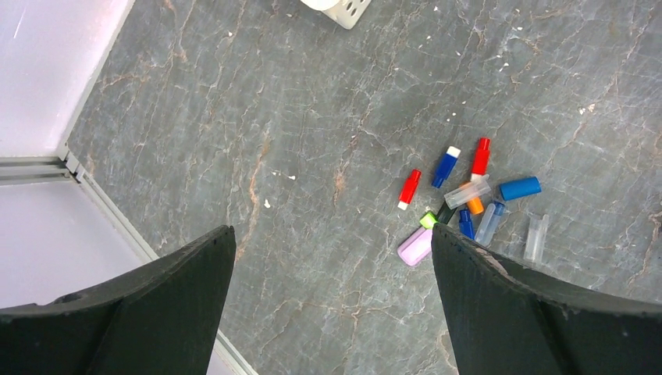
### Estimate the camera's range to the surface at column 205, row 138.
Around 42.4 cm.

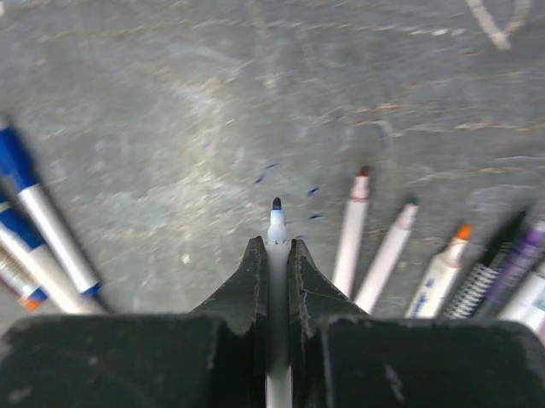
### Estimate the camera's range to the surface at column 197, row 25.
Around 17.2 cm.

